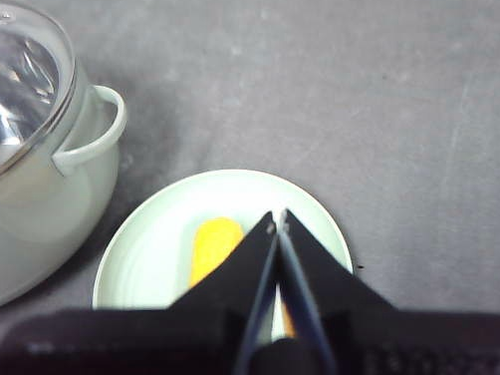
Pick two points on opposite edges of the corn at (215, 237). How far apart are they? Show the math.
True span ≈ 5.0 cm
Endpoints: (190, 268), (231, 220)
Span in pixels = √((231 − 190)² + (268 − 220)²) = 63 px
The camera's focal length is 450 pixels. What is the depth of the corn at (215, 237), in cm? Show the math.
Depth = focal length × true span ÷ span in pixels = 450 × 5.0 ÷ 63 = 35.7 cm
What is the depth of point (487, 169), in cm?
45.4
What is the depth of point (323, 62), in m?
0.558
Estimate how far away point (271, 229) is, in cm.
11.4
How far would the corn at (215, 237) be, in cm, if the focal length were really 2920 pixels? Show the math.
Depth = focal length × true span ÷ span in pixels = 2920 × 5.0 ÷ 63 = 231.7 cm
